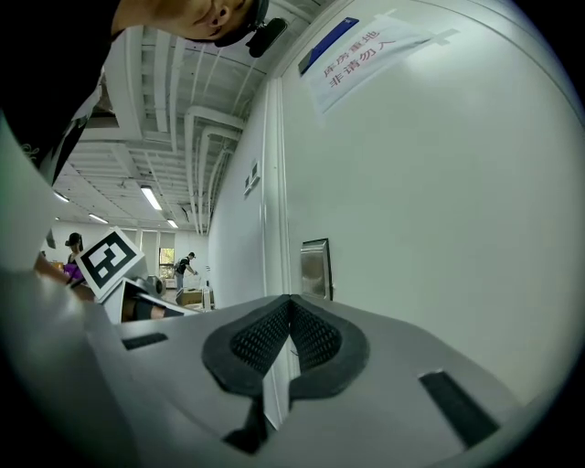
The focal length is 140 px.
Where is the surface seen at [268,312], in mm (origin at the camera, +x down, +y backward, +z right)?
(49, -75, -15)

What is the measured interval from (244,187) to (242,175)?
0.133 meters

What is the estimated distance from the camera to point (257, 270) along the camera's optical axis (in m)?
0.503

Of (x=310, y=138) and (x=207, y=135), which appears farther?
(x=207, y=135)

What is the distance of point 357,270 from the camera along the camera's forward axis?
190mm

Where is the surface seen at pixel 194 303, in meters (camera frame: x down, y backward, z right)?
(1.637, -2.491, -2.213)

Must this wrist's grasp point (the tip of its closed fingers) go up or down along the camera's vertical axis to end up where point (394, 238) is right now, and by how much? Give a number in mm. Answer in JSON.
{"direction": "up", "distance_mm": 44}

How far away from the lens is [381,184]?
165mm

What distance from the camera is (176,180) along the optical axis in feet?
6.829

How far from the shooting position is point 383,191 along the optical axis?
6.43 inches

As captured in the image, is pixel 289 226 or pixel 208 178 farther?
pixel 208 178

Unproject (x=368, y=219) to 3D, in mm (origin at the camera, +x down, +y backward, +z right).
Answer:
(-16, -181, 107)

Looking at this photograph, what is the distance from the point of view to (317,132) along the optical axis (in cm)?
27.3

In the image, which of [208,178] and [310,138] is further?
[208,178]

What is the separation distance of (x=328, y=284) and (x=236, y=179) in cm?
103.8

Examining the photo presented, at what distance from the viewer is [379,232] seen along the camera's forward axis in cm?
16.7

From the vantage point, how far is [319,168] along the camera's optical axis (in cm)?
26.8

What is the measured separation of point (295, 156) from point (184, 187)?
3112 mm

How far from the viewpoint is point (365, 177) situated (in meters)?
0.186

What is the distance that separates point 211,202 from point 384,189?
3.108 m

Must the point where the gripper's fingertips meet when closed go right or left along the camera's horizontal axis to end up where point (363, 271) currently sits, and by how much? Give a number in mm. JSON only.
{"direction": "right", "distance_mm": 108}

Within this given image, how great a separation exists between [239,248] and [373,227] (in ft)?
2.414

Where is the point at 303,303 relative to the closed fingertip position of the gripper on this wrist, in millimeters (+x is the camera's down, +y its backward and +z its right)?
(-3, 18, 14)

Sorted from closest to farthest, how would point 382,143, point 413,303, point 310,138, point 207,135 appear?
point 413,303 < point 382,143 < point 310,138 < point 207,135

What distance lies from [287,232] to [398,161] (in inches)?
10.84

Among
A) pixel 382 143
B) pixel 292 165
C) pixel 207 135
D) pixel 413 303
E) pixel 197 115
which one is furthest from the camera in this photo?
pixel 207 135

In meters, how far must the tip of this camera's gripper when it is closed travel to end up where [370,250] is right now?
0.137
